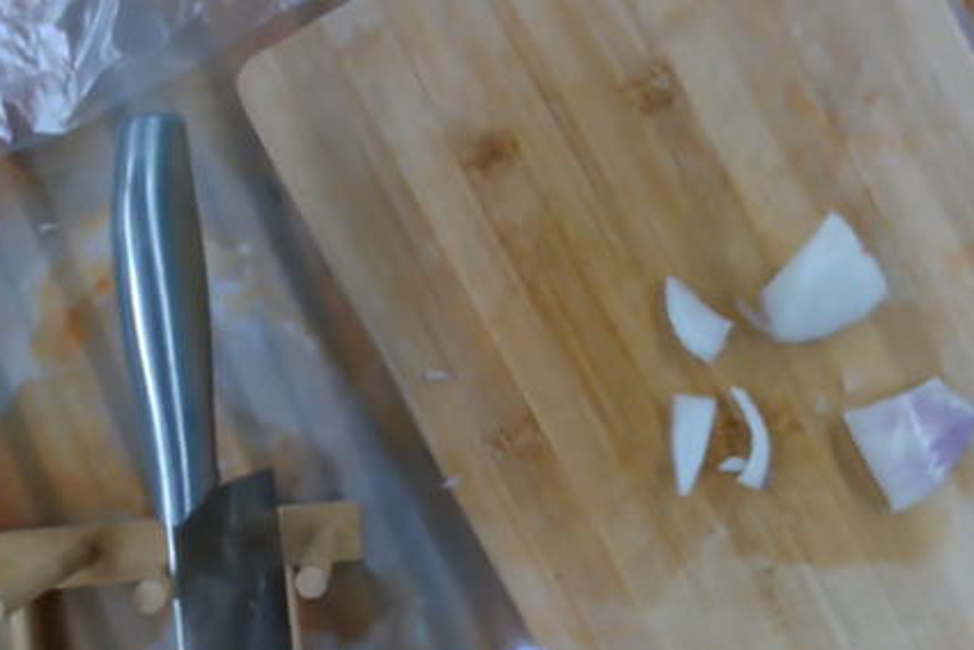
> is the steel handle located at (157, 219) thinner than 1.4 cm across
no
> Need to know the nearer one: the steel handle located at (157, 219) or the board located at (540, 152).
the steel handle
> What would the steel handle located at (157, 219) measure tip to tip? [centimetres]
roughly 11.5 cm
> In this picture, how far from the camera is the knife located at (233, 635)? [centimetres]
roughly 32.5 cm
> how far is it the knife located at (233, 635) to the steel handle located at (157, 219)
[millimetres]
roughly 129 mm
